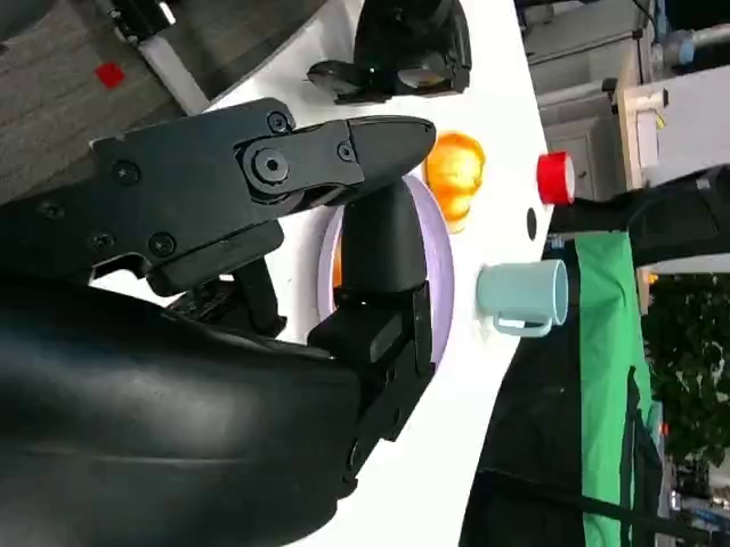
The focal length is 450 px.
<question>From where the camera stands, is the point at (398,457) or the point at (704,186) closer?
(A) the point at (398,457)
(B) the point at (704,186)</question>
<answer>A</answer>
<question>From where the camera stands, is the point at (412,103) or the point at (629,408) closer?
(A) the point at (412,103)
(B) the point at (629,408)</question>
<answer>A</answer>
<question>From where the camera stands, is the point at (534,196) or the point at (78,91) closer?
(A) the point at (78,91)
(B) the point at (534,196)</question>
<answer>B</answer>
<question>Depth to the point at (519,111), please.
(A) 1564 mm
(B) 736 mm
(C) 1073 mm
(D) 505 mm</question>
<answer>B</answer>
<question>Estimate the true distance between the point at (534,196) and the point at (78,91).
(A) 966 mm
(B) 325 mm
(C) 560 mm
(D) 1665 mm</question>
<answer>A</answer>
